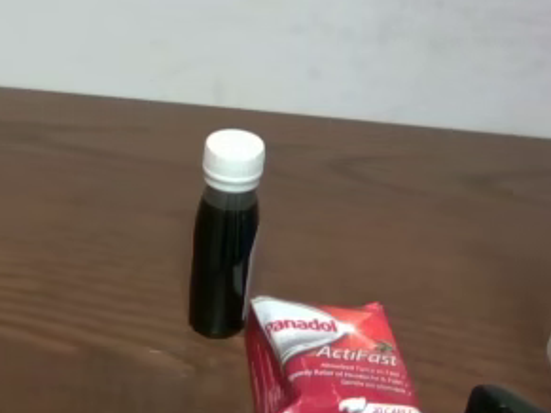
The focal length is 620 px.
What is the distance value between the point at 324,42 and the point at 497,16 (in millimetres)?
144

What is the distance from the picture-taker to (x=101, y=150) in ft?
1.703

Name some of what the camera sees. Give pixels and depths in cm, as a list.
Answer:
- white cap (233, 160): 29.8 cm
- red sachet (330, 387): 27.6 cm

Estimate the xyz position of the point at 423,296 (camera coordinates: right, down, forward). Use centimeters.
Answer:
(8.8, 5.6, 40.6)

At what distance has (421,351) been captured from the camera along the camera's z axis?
1.192 feet

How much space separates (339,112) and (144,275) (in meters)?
0.305

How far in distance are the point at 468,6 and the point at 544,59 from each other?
85mm

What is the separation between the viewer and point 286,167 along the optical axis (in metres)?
0.529

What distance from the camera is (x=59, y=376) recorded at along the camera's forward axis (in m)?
0.305

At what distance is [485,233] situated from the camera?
18.77 inches

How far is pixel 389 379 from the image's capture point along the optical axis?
0.290m

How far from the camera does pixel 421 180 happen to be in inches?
21.06

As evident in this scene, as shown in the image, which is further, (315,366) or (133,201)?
(133,201)

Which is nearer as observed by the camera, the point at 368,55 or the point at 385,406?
the point at 385,406

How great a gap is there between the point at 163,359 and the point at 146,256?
0.093 m

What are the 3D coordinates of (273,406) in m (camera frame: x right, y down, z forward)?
(-0.002, 0.089, 0.279)

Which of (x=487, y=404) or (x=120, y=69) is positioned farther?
(x=120, y=69)

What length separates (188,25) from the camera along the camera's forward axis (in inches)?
22.62
